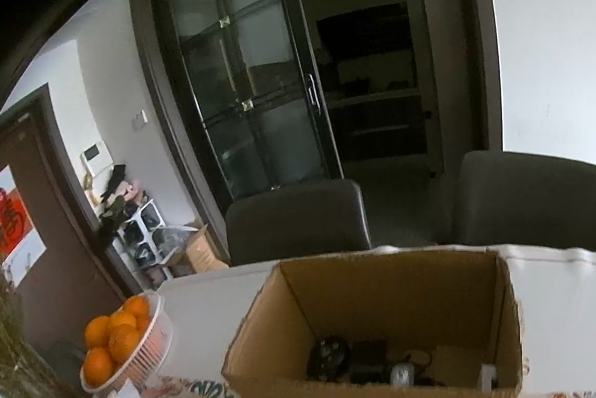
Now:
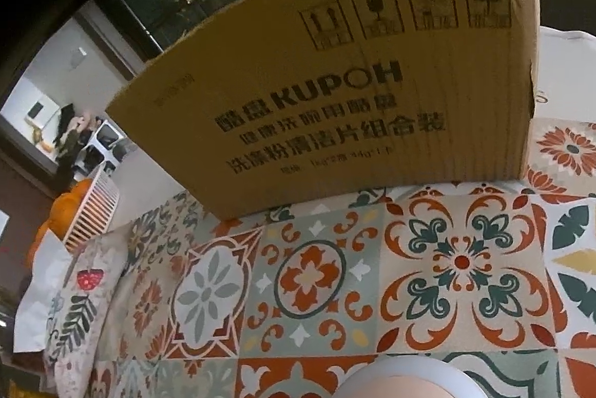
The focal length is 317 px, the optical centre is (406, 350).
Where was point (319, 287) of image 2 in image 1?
out of view
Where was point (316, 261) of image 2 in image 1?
out of view
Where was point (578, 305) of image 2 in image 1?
out of view
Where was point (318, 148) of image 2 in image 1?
out of view
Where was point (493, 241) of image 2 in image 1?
out of view
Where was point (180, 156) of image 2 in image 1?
out of view
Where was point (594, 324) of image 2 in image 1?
out of view
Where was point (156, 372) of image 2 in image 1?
out of view
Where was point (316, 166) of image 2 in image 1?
out of view
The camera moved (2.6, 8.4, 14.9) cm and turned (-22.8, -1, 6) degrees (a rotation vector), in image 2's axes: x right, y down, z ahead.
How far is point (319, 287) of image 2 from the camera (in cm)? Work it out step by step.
In image 1: out of view, so can't triangulate
Estimated depth ≈ 17.8 cm
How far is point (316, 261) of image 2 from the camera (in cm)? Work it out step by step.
In image 1: out of view, so can't triangulate
Estimated depth ≈ 18.3 cm
